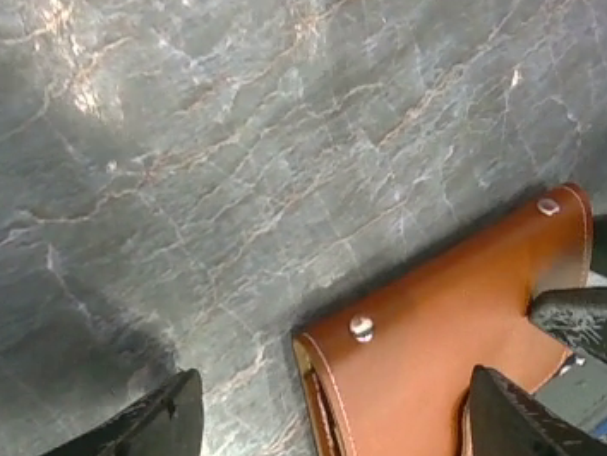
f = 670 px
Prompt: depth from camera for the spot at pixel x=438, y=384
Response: 7.5 inches

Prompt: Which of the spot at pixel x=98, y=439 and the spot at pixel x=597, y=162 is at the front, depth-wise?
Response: the spot at pixel x=98, y=439

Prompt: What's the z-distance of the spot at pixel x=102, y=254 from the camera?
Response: 5.2 inches

